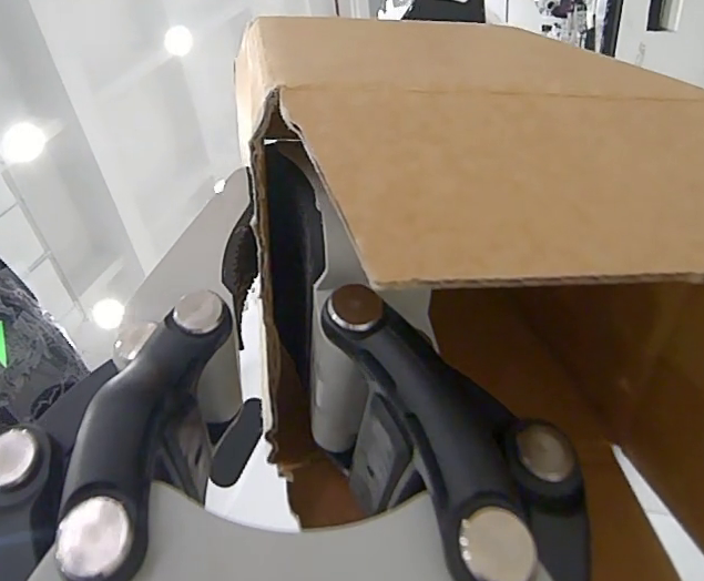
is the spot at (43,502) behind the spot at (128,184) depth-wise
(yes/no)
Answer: No
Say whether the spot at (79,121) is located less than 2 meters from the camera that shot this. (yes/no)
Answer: No
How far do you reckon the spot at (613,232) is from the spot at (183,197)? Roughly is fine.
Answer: 5.0 meters
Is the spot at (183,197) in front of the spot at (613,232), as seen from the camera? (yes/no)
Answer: No
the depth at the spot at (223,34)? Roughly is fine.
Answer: 4.8 meters
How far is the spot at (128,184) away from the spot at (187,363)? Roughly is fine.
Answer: 4.6 meters
